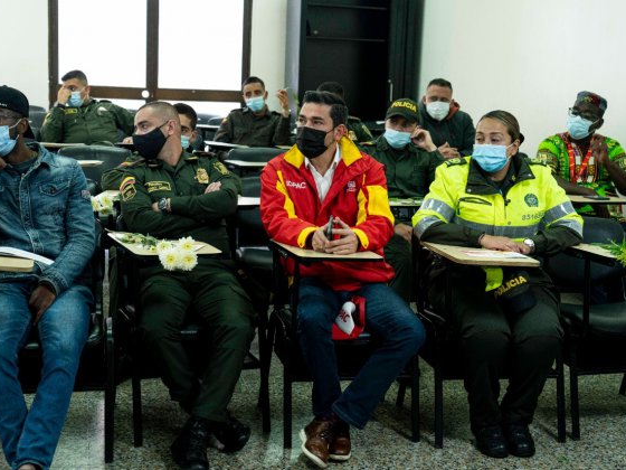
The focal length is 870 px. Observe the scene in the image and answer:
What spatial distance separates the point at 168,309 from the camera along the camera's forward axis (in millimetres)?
3107

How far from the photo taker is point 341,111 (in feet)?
11.9

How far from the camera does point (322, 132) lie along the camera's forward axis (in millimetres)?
3518

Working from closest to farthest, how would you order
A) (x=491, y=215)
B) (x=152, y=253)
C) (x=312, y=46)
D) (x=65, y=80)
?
(x=152, y=253) → (x=491, y=215) → (x=65, y=80) → (x=312, y=46)

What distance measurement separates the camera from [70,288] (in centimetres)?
308

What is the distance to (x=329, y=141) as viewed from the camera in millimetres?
3545

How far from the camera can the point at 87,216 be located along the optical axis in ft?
10.6

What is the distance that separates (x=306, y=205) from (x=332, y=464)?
1.02 meters

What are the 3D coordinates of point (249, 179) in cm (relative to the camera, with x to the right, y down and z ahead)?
(-32, -28, 436)

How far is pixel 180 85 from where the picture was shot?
10094mm

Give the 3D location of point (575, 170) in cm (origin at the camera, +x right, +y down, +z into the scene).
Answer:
(160, -39, 528)

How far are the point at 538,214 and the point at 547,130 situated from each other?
10.7 ft

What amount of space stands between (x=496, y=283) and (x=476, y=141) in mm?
627

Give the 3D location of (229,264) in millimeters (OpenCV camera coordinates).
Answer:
(-337, 120, 3508)

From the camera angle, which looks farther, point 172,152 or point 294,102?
point 294,102

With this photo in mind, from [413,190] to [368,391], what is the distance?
1906mm

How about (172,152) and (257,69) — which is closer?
(172,152)

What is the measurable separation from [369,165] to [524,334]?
912 millimetres

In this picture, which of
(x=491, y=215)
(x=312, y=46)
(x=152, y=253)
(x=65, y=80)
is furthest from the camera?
(x=312, y=46)

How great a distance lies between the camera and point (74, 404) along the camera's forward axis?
11.7ft

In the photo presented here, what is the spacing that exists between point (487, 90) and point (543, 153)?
8.34 ft

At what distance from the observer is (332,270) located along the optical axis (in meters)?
3.38

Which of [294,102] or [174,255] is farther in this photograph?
[294,102]
